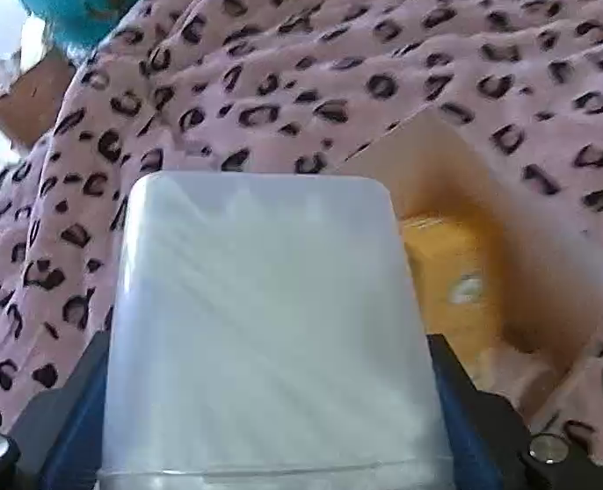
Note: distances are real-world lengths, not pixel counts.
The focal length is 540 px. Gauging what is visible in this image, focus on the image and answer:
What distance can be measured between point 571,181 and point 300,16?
1.175 feet

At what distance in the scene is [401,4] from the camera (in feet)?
1.775

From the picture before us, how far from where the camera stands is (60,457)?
0.256 feet

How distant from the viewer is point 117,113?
0.547 meters

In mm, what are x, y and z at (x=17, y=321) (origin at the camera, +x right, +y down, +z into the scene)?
(-264, 77, 454)

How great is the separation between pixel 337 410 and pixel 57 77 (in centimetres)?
122.3

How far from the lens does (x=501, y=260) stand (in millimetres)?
220

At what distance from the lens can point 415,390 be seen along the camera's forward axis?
0.099m

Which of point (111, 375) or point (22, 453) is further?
point (111, 375)

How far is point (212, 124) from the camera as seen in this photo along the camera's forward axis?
1.652 ft

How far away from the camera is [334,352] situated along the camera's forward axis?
10.1cm

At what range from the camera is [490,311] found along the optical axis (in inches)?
8.80

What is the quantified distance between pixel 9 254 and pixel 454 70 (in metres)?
0.494

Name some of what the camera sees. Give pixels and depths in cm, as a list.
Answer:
- case (270, 336): 10.1 cm

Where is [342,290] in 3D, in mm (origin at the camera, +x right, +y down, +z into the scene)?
(8, 9, 109)

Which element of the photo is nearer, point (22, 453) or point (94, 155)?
point (22, 453)

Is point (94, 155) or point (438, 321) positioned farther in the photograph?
point (94, 155)

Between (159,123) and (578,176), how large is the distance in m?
0.404
